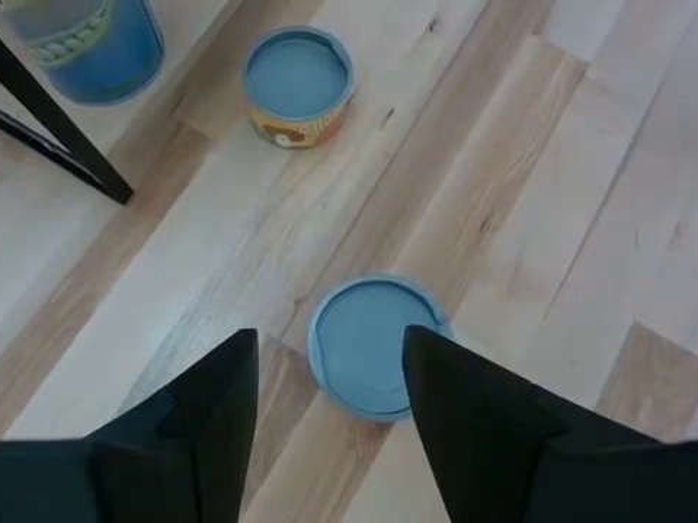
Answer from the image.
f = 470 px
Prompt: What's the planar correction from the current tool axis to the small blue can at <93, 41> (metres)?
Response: Left: 0.098 metres, up: 0.079 metres.

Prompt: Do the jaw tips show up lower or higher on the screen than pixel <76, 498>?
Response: Higher.

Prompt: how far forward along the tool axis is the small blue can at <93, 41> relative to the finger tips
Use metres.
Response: Approximately 0.137 metres.

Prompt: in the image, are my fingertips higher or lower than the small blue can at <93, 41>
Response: Lower.

